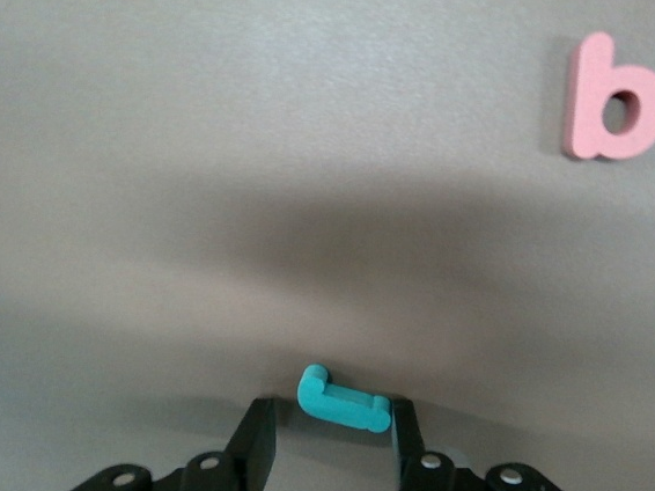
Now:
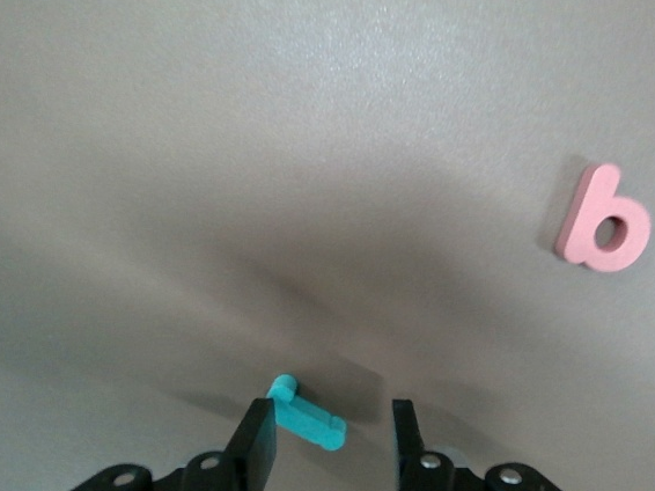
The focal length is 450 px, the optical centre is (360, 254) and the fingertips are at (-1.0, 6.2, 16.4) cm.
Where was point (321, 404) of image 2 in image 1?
[359, 388]
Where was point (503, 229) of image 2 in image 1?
[499, 144]
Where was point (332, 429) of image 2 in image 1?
[376, 410]
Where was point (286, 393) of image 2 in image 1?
[315, 383]
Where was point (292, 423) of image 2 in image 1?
[328, 411]
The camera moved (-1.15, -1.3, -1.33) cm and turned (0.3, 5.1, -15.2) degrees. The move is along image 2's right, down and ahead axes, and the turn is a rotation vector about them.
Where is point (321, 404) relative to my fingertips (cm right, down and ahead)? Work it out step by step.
Same point in image 1: (359, 388)
Lens distortion: small
Without the rotation = (359, 388) rotated by (-0.3, -5.1, 15.2) degrees = (283, 381)
Parallax in x = 283 - 321 = -38 px
Pixels from centre = 283 - 360 = -77 px
Depth = (focal length * move right - pixels from centre * move ahead) / parallax = (450 * (-1.15) - (-77) * (-1.33)) / (-38) = (-517.5 - 102.41) / (-38) = -619.91 / (-38) = 16.3 cm
Right of the camera = (x - centre x) * depth / focal length = (321 - 360) * 16.3 / 450 = -1.4 cm
Down from the camera = (y - centre y) * depth / focal length = (404 - 254) * 16.3 / 450 = 5.4 cm
Offset = (right, down, depth) - fingertips = (-1.4, 5.4, 16.3) - (-1.0, 6.2, 16.4) = (-0.4, -0.8, -0.1) cm
Between the fingers? yes
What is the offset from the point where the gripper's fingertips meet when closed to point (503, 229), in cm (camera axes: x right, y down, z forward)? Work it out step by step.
Same point in image 1: (499, 144)
Lens distortion: small
Without the rotation = (499, 144) rotated by (-0.3, -5.1, 15.2) degrees = (479, 183)
Parallax in y = 183 - 229 = -46 px
Pixels from centre = 183 - 254 = -71 px
Depth = (focal length * move down - pixels from centre * move ahead) / parallax = (450 * (-1.3) - (-71) * (-1.33)) / (-46) = (-585 - 94.43) / (-46) = -679.43 / (-46) = 14.8 cm
Right of the camera = (x - centre x) * depth / focal length = (503 - 360) * 14.8 / 450 = 4.7 cm
Down from the camera = (y - centre y) * depth / focal length = (229 - 254) * 14.8 / 450 = -0.8 cm
Offset = (right, down, depth) - fingertips = (4.7, -0.8, 14.8) - (-1.0, 6.2, 16.4) = (5.7, -7.0, -1.6) cm
Between the fingers? no
